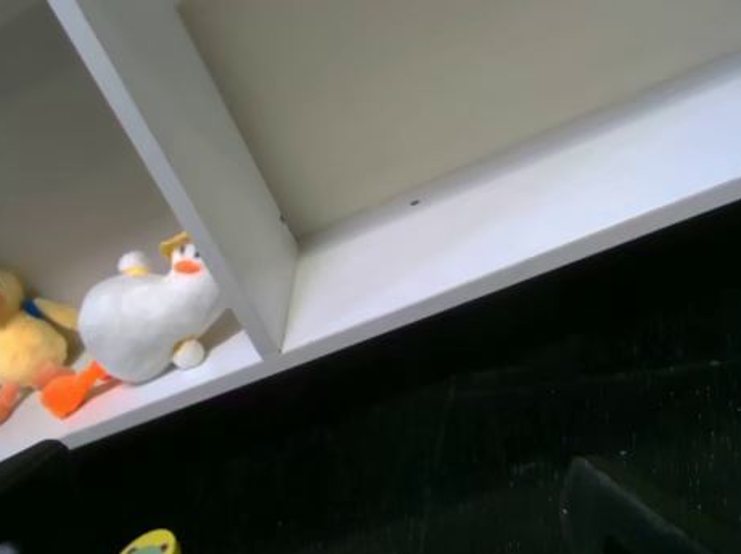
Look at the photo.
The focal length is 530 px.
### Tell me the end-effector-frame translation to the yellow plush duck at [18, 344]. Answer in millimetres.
left 265; down 174; forward 291

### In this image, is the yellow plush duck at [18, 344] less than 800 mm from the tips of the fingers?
Yes

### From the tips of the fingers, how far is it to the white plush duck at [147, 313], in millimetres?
274

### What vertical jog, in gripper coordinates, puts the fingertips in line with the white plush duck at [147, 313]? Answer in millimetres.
down 102

